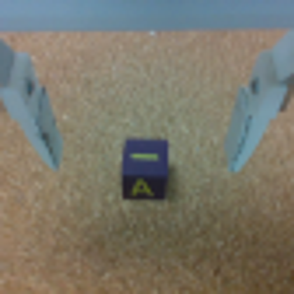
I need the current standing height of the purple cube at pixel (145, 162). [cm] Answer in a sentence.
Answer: I'd say 3.4 centimetres.
